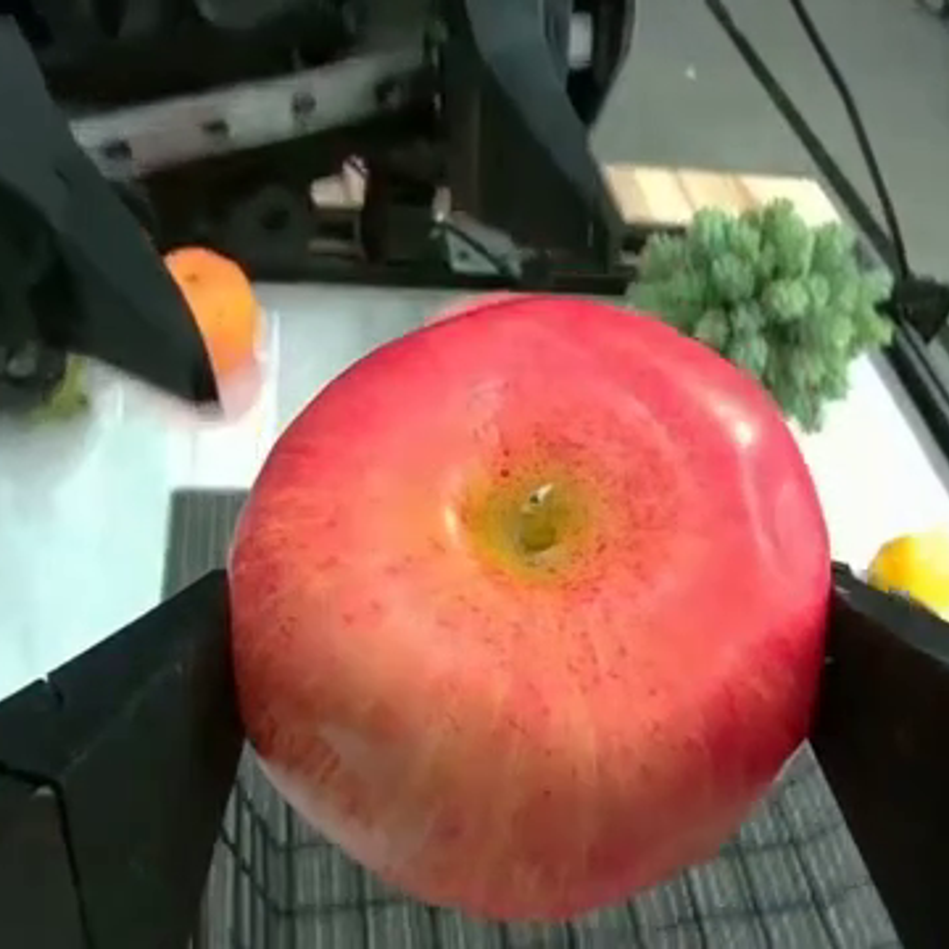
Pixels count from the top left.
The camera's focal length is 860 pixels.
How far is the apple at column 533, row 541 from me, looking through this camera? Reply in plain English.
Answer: 8.6 centimetres or so.
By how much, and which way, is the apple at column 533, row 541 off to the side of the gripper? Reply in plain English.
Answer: 0.3 centimetres to the left, approximately.
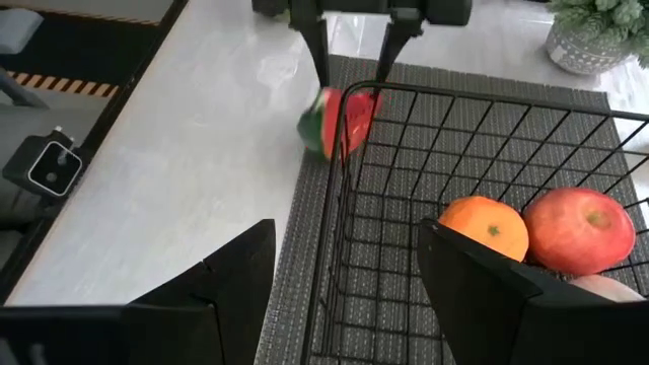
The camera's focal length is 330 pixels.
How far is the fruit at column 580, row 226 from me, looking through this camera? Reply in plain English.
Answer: 26.0 centimetres or so.
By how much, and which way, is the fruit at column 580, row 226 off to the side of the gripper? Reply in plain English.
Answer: 19.5 centimetres to the right, approximately.
